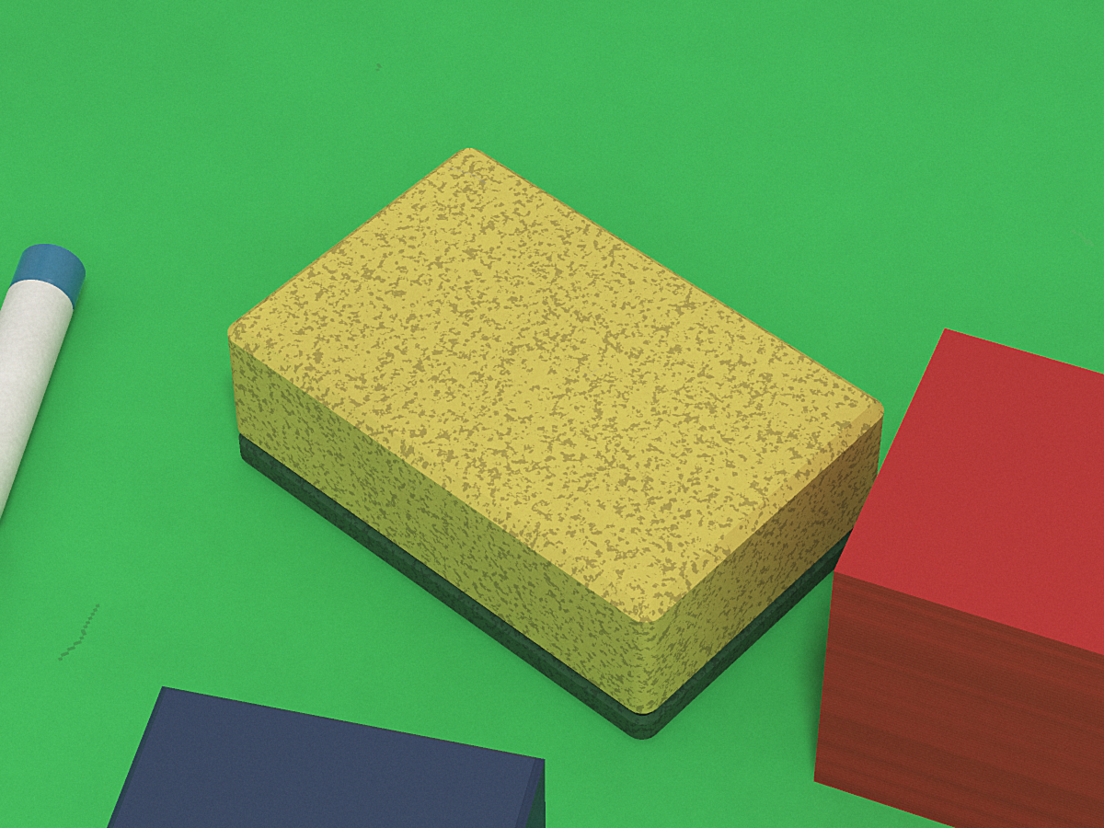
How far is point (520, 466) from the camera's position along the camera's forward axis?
1.767ft

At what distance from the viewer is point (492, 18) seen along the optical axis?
0.660 m

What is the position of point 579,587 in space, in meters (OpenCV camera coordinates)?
(0.004, 0.027, 0.526)

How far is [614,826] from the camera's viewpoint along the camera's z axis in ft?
1.748

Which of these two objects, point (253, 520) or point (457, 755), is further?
point (253, 520)

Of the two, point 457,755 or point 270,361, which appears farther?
point 270,361

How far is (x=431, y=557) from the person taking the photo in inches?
21.85

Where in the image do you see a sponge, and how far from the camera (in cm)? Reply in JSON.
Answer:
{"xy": [556, 436], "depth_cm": 54.3}

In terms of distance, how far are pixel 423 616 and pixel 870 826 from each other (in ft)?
0.273

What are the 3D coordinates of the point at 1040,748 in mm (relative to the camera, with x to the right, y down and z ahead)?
(74, 51, 509)

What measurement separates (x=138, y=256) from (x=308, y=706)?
109 millimetres

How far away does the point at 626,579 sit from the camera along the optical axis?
52.3 cm

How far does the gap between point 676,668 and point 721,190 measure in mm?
124

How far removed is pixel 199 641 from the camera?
55.7cm

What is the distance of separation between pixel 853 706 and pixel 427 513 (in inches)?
3.05

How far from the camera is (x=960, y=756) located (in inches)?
20.42

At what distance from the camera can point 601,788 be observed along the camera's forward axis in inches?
21.16

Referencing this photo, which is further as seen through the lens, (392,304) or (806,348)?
(806,348)
